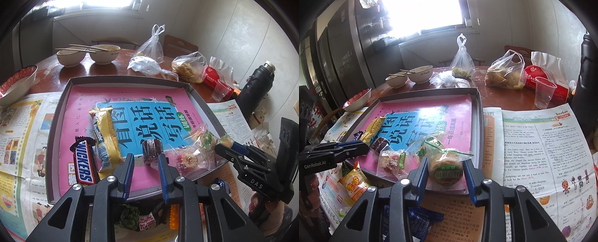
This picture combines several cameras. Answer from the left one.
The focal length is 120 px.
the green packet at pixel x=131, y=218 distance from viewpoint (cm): 8.5
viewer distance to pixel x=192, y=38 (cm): 97.8
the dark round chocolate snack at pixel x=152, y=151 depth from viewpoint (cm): 14.3
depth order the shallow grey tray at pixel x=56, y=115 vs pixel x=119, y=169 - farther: shallow grey tray at pixel x=56, y=115
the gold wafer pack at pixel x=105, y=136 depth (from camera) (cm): 14.0
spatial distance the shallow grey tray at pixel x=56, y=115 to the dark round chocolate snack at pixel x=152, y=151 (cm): 14.9
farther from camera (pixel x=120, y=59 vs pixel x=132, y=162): pixel x=120, y=59
